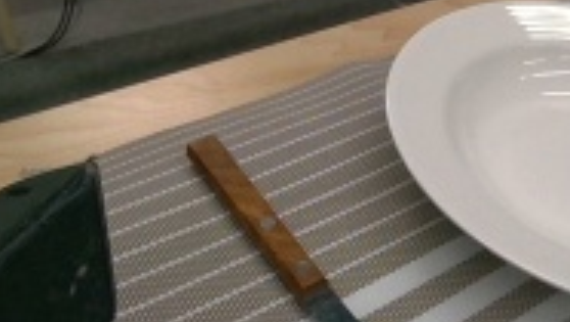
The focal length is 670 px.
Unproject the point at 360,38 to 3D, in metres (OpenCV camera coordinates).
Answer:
(0.050, -0.080, 0.436)

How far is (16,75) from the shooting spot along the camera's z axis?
1390mm

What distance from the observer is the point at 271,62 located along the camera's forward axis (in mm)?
415

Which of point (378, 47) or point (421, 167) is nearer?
point (421, 167)

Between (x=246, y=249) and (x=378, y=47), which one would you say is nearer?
(x=246, y=249)

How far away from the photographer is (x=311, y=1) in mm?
1681

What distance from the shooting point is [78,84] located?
4.512 ft

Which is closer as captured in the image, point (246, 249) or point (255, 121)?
point (246, 249)

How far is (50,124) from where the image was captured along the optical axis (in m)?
0.371

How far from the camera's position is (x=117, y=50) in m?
1.460

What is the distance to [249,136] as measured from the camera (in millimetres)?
342

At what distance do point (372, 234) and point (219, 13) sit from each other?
142.3cm

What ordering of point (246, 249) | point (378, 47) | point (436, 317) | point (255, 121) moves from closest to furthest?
point (436, 317) → point (246, 249) → point (255, 121) → point (378, 47)

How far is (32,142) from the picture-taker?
0.359m

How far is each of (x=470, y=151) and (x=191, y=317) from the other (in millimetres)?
148

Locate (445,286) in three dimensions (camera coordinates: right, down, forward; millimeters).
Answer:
(67, 52, 270)

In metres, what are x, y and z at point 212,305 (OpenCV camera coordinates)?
(-0.027, 0.056, 0.264)

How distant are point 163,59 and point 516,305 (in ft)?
4.129

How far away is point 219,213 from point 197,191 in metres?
0.017

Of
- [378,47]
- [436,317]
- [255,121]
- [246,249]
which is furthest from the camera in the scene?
[378,47]

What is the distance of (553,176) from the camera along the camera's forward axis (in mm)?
311

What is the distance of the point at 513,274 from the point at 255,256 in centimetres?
11.0

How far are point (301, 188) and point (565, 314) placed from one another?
0.128 metres
